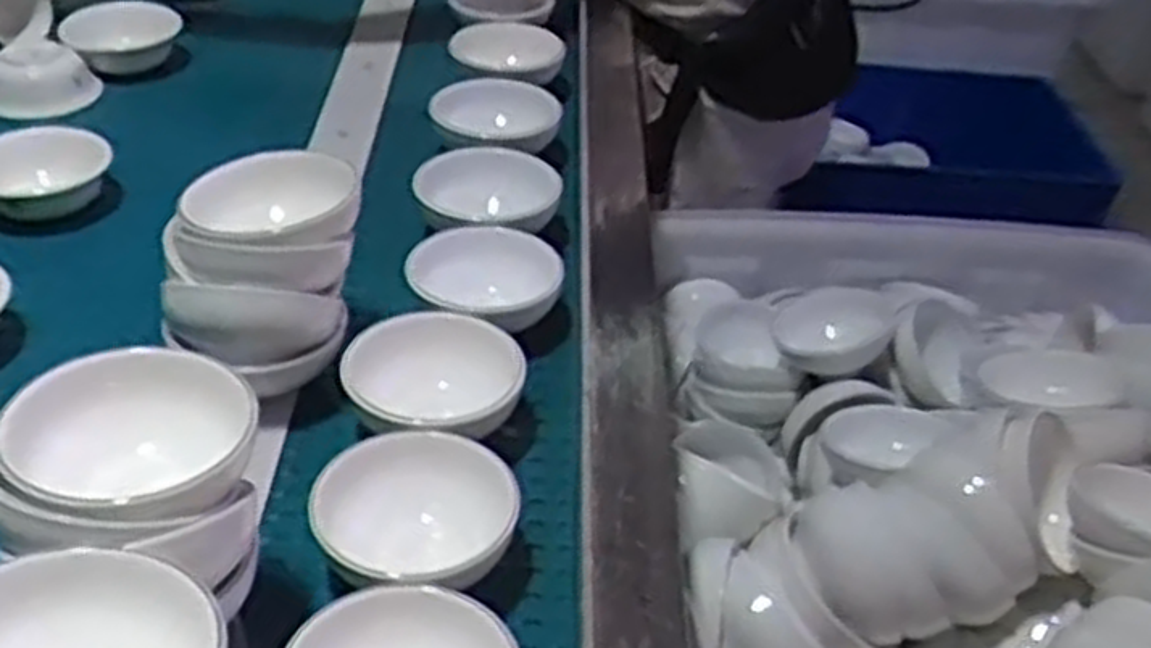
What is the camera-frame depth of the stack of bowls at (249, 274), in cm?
80.7
